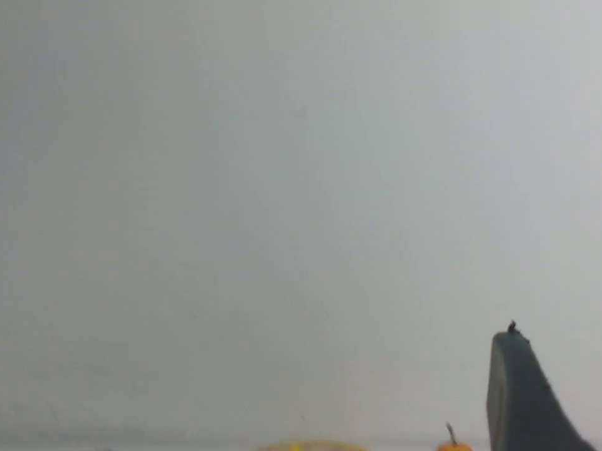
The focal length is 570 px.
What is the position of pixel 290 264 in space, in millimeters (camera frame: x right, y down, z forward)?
(-15, 54, 799)

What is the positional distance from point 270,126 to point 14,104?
1.089 ft

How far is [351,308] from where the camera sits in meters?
0.788

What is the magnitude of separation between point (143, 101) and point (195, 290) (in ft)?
0.890

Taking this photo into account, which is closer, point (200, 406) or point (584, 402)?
point (584, 402)

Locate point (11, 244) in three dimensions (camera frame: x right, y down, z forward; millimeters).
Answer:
(-426, 29, 888)

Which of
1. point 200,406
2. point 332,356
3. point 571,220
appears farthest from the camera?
point 200,406

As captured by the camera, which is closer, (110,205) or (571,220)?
(571,220)

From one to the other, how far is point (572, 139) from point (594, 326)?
24.3 cm

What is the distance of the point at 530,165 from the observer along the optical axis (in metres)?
0.706

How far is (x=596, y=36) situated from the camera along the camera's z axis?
0.660m

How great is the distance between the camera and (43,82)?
2.516 feet

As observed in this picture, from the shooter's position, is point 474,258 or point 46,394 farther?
point 46,394

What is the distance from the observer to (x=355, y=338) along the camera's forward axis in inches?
31.11

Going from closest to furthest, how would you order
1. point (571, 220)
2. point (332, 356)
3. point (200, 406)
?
1. point (571, 220)
2. point (332, 356)
3. point (200, 406)

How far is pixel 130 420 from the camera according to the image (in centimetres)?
88.8

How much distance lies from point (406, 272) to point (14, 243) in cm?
58.0

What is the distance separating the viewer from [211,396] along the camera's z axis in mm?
853

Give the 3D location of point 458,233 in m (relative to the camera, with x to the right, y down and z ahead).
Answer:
(0.209, 0.011, 0.740)

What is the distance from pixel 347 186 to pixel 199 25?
0.281 metres

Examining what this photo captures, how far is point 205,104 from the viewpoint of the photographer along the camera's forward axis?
0.786 meters

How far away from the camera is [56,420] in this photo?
915mm

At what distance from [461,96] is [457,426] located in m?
0.445
